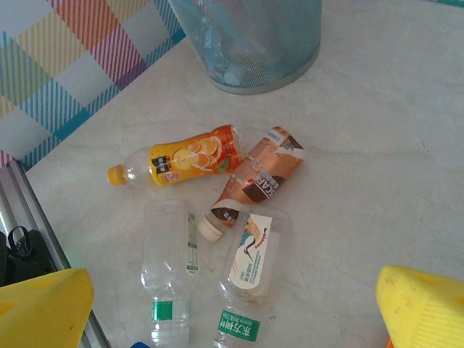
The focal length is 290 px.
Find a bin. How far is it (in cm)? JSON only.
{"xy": [249, 36], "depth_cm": 36.7}
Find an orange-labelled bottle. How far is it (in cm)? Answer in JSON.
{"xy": [192, 156], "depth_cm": 38.0}
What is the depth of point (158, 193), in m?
0.436
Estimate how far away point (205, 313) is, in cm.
32.9
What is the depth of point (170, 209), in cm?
34.3
